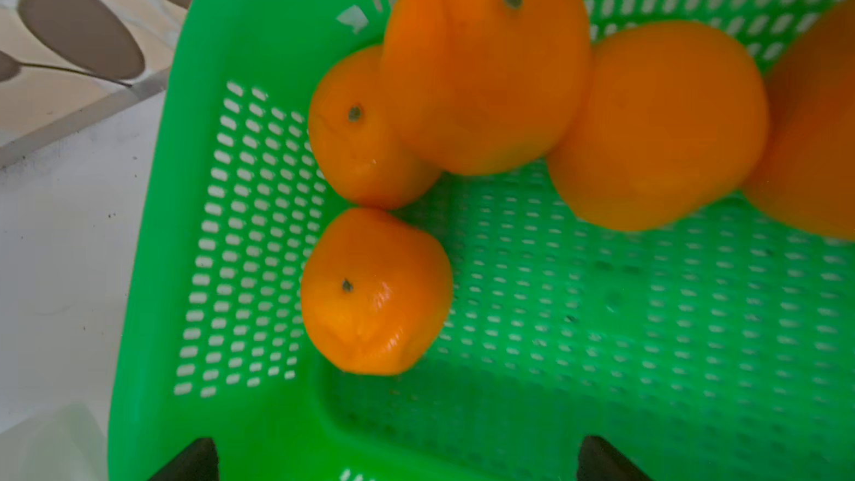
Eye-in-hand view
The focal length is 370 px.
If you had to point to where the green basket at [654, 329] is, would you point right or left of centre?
right
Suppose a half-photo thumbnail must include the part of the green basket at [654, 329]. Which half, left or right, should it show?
right
